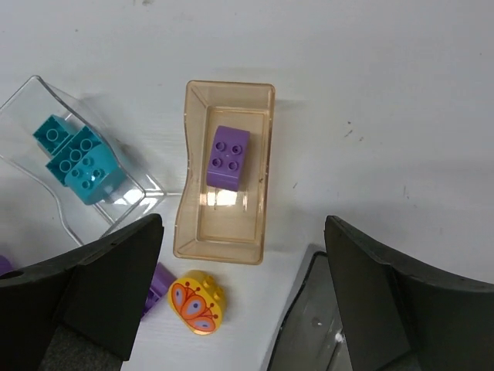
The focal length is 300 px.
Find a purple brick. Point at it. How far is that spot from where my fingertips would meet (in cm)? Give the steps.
Where the fingertips would meet: at (241, 222), depth ≈ 14.9 cm
Purple brick: at (228, 151), depth ≈ 29.1 cm
Forward = object depth - fingertip depth = 29.1 - 14.9 = 14.2 cm
Right of the fingertips ≈ -1.8 cm
Down from the fingertips ≈ -5.0 cm
Distance = sqrt(forward^2 + right^2 + down^2) = sqrt(14.2^2 + (-1.8)^2 + (-5.0)^2) = 15.2 cm
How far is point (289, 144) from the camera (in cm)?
33.0
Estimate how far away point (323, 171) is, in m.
0.326
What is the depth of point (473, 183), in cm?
31.6
